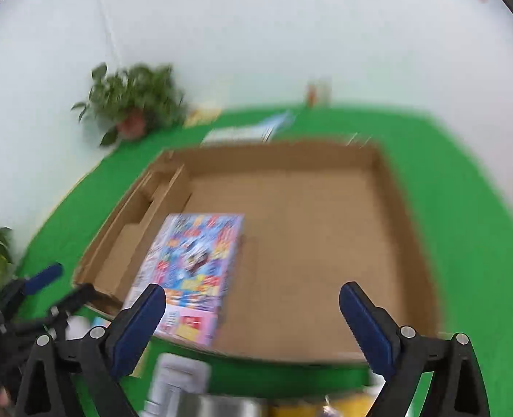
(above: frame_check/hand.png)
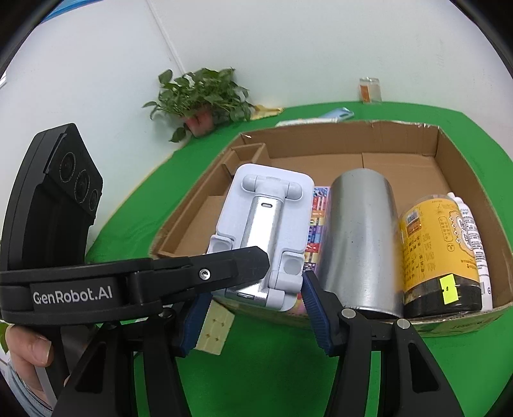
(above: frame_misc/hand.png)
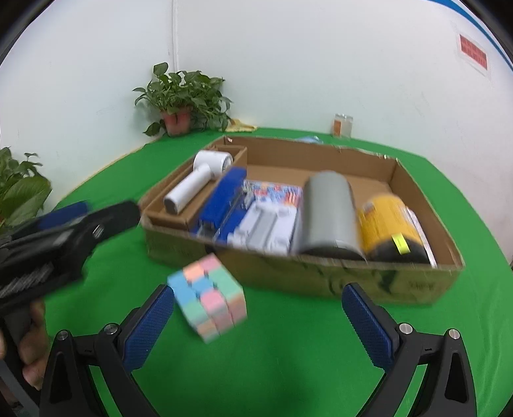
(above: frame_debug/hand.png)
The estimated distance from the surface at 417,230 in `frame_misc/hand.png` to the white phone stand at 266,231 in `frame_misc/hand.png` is 139 millimetres.
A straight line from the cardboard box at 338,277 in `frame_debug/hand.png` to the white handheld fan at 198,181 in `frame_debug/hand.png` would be 223 millimetres long.
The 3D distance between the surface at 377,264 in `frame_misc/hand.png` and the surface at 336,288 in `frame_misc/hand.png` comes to 36 millimetres.
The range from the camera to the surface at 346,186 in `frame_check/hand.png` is 372 millimetres.
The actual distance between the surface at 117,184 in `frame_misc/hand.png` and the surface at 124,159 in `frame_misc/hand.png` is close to 104 millimetres.
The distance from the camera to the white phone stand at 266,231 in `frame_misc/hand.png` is 130 millimetres.
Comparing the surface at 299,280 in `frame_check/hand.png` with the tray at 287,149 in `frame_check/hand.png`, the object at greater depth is the tray at 287,149 in `frame_check/hand.png`.
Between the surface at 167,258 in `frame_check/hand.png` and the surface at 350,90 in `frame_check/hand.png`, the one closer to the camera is the surface at 167,258 in `frame_check/hand.png`.
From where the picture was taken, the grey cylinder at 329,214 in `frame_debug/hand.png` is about 201 millimetres away.
